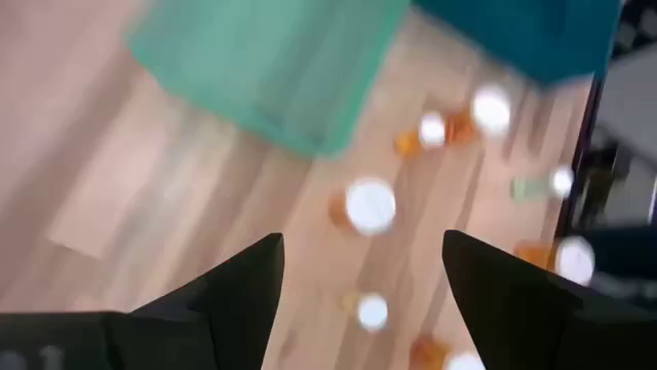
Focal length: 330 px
- Tell me the distance from the camera to point (252, 107).
(A) 32 centimeters
(B) 22 centimeters
- (A) 32 centimeters
- Which is farther out, point (129, 60) or point (515, 46)?
(A) point (129, 60)
(B) point (515, 46)
- (B) point (515, 46)
- From where this photo was taken, how far away is point (538, 260)?
(A) 22 centimeters
(B) 37 centimeters
(C) 60 centimeters
- (B) 37 centimeters
- Point (262, 312) closer than 4.7 centimeters to the lens?
(A) No
(B) Yes
- (A) No
